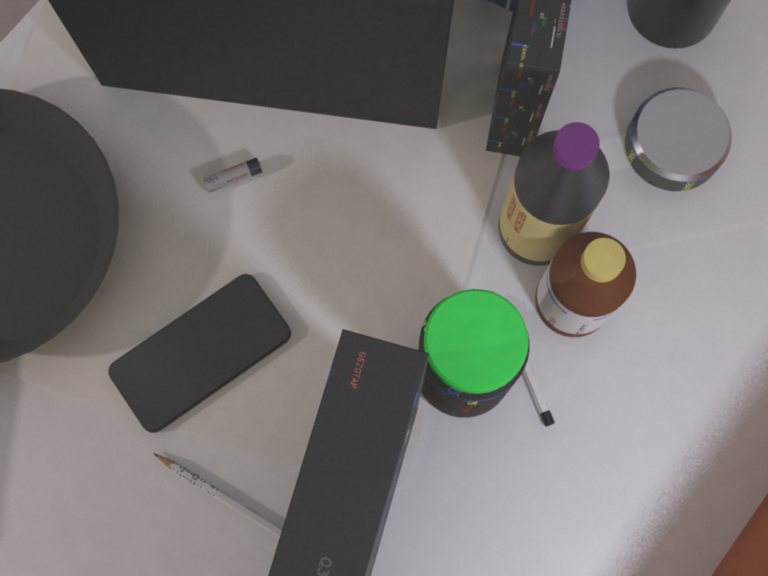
Prompt: How far does the box at column 527, row 73 lie from the point of view of this shot?
Response: Roughly 0.772m.

Prompt: I need to know: is the battery at column 233, row 174 nearer the camera than the bottle at column 585, row 284 is? Reply YES or NO.
Response: NO.

Prompt: Any idea how far the bottle at column 585, row 284 is from the battery at column 233, row 174?
Response: Roughly 0.319m.

Prompt: The point at column 455, row 359 is further than the point at column 335, row 530 by how much?
Response: Roughly 0.161m.

Prompt: i need the depth for the point at column 155, row 376
Response: Roughly 0.881m.

